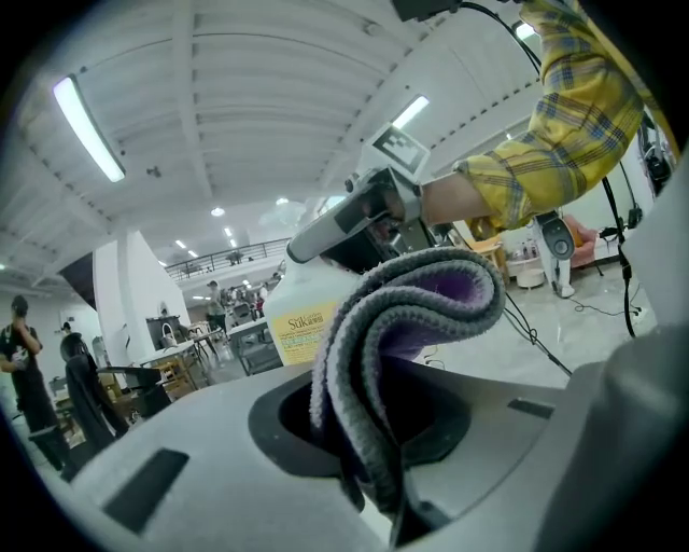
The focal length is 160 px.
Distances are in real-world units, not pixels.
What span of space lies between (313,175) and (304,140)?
33.95 inches

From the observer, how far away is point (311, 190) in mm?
2865

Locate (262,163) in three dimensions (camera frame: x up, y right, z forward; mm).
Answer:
(1658, -1296, 1932)

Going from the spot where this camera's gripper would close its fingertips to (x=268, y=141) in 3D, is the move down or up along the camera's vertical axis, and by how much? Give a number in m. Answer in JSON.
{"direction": "up", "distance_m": 1.783}

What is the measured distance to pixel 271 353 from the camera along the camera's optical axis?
2052 millimetres

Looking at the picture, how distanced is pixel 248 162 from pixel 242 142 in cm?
37.0

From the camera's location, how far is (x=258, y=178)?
2.212 m

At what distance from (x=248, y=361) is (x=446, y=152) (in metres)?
5.031

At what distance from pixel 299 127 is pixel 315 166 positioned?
889 mm

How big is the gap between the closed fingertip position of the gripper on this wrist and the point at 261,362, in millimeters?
2524

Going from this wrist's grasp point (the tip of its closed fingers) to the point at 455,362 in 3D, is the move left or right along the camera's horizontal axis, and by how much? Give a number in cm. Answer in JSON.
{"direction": "right", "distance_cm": 94.4}

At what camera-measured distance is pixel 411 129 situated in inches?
80.52

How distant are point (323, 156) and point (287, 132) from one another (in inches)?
30.97

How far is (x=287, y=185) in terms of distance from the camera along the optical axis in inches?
103.25

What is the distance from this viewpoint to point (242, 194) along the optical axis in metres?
2.201

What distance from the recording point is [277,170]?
2224 millimetres

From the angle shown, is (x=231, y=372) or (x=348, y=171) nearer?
(x=231, y=372)

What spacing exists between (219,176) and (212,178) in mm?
104

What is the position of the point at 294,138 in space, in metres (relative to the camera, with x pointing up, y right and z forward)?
(1.834, -0.747, 1.720)

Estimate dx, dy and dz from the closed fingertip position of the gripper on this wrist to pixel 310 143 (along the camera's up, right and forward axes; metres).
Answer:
(1.945, -0.580, 1.804)

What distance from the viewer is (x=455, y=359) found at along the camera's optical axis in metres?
1.262

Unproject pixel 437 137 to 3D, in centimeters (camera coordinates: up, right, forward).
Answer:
(262.5, 163.6, 229.7)

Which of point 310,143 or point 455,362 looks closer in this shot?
point 455,362

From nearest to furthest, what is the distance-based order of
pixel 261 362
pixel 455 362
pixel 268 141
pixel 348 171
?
pixel 455 362, pixel 268 141, pixel 261 362, pixel 348 171

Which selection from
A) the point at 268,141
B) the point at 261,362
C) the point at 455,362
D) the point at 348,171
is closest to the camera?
the point at 455,362

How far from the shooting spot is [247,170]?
193.4cm
